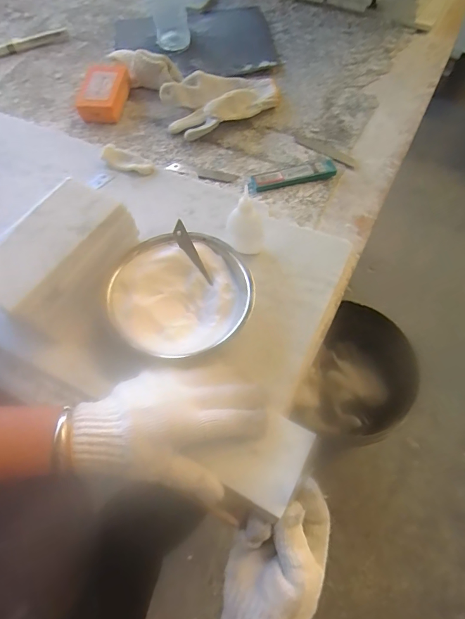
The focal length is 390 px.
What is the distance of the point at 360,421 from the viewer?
909 mm

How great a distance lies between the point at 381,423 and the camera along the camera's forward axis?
2.802ft

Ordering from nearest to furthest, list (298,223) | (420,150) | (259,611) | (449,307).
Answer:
(259,611) < (298,223) < (449,307) < (420,150)

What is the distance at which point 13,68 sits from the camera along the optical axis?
2.177 feet

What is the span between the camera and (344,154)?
1.862ft

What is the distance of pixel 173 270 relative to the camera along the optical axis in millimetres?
423

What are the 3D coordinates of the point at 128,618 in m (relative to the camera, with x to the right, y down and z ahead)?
(-0.126, 0.377, 0.475)

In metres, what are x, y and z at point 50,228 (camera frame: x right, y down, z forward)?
(-0.184, -0.081, 0.394)

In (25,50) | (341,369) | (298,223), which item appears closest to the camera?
(298,223)

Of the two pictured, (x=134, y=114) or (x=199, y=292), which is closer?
(x=199, y=292)

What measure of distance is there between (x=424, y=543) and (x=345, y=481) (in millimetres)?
249

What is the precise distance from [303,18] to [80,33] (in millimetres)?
421

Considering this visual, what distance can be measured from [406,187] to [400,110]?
103.3 cm

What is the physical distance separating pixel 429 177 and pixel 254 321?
4.985ft

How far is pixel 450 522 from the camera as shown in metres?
1.04

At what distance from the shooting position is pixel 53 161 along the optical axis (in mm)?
545

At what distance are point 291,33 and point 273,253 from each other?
51.2cm

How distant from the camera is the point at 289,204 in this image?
518 mm

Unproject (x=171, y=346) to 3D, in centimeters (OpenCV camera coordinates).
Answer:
(-6.1, 3.7, 39.2)

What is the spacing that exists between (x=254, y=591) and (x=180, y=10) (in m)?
0.87

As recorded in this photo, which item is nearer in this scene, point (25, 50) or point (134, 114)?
point (134, 114)

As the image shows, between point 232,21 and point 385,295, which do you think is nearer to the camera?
point 232,21

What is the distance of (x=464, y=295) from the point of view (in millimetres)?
1378
